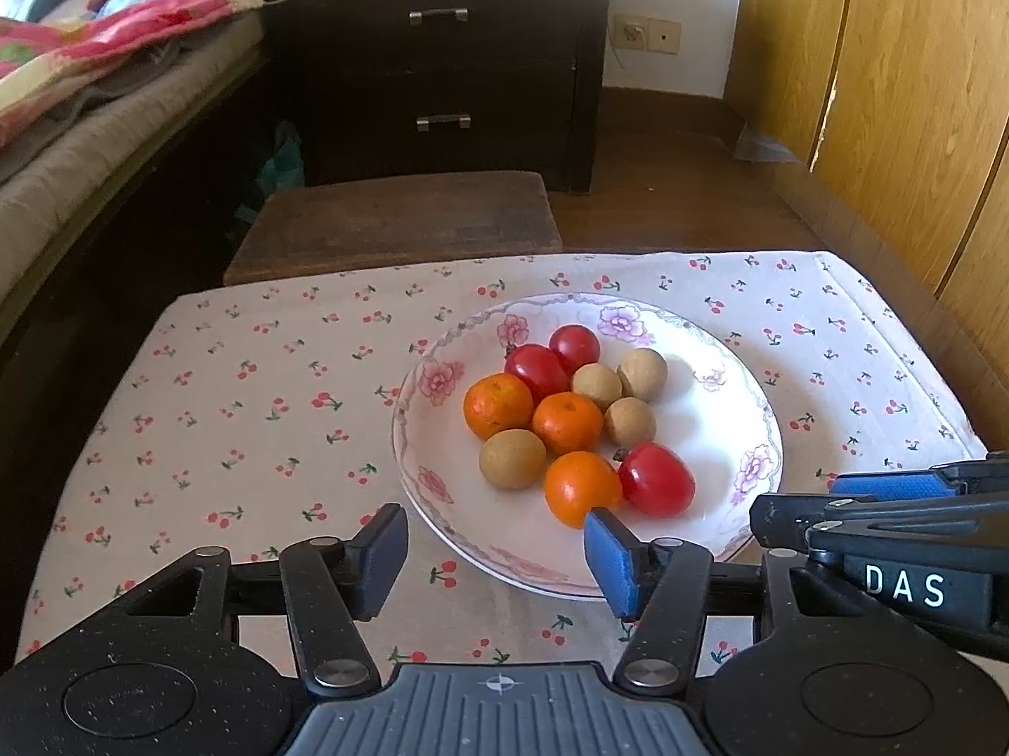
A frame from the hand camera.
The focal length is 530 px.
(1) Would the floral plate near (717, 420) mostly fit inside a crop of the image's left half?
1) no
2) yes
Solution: 1) no
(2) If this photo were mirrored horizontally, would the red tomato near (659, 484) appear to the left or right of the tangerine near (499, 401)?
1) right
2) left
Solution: 2) left
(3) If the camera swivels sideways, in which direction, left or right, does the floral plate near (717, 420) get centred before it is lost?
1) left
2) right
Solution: 2) right
